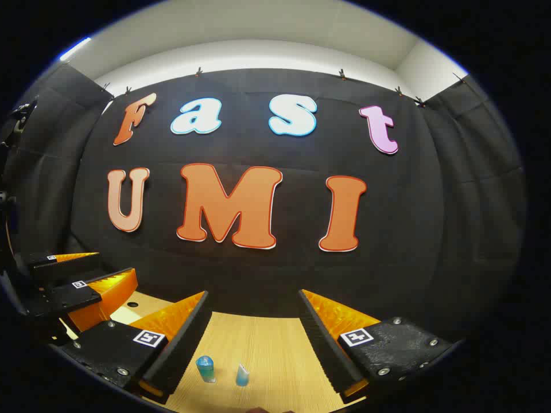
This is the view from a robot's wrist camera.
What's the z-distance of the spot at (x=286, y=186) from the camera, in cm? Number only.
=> 61.0
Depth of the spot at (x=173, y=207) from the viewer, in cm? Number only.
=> 59.8
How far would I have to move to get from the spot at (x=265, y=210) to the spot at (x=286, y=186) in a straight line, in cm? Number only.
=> 11.1
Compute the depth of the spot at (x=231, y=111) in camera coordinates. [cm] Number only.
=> 63.4
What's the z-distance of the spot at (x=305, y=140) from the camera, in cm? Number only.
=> 62.1
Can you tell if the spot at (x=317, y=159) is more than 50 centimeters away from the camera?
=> yes
